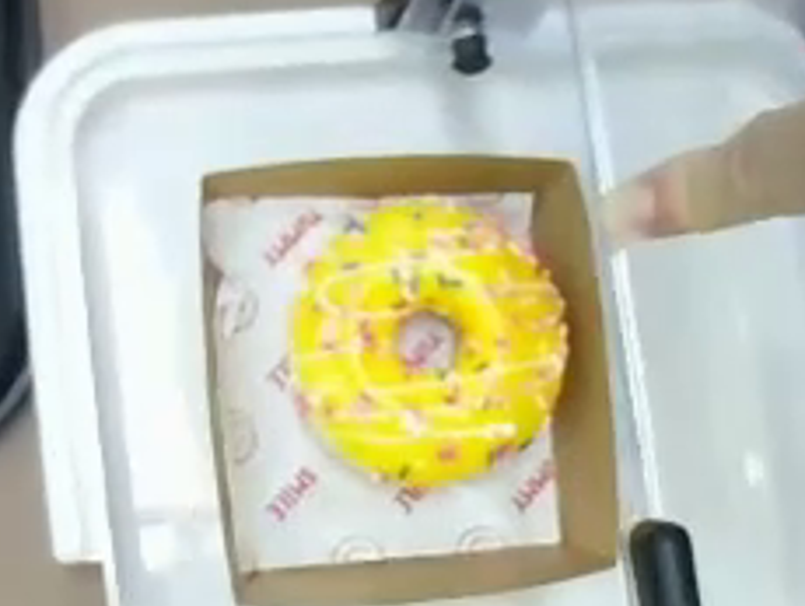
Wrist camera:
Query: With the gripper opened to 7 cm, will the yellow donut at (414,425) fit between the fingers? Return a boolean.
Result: false
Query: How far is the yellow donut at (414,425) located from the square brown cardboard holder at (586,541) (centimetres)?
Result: 7.5 cm
